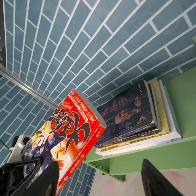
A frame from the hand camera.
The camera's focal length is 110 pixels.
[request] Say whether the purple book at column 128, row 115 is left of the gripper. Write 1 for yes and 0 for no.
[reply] 0
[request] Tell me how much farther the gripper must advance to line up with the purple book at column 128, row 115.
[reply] 0.201 meters more.
